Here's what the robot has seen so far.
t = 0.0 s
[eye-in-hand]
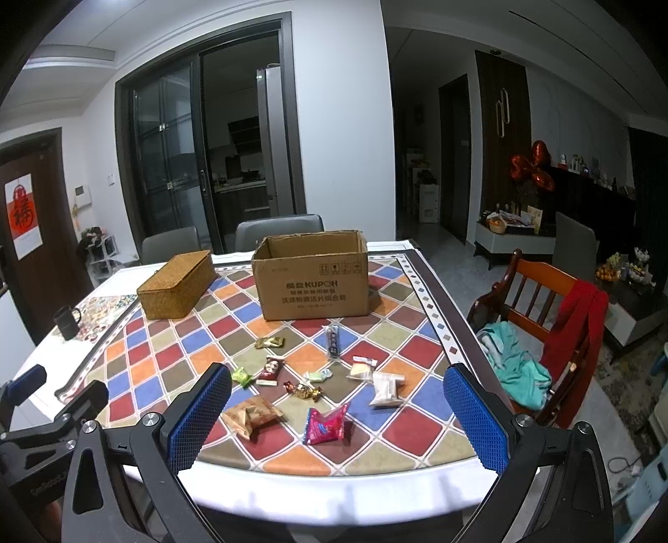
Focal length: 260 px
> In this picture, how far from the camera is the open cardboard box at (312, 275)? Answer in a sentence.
The open cardboard box at (312, 275) sits 0.503 m from the camera.
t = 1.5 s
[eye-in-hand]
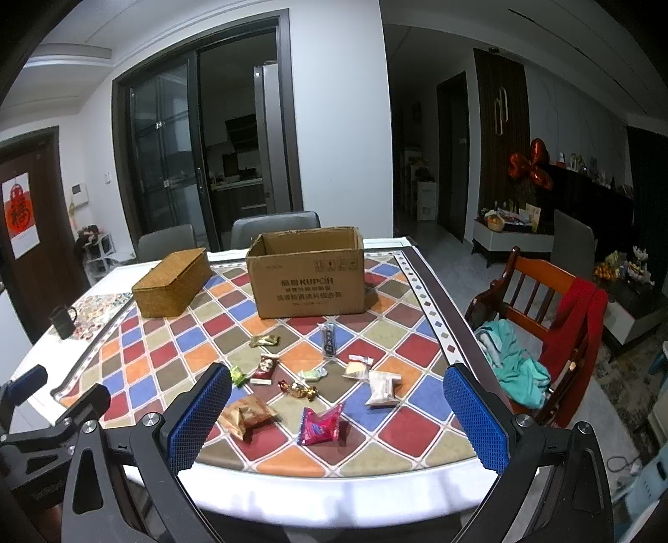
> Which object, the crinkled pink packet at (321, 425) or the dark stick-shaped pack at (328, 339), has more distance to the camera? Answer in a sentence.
Between the crinkled pink packet at (321, 425) and the dark stick-shaped pack at (328, 339), the greater distance from the camera belongs to the dark stick-shaped pack.
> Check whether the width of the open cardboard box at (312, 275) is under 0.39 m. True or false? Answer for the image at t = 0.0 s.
True
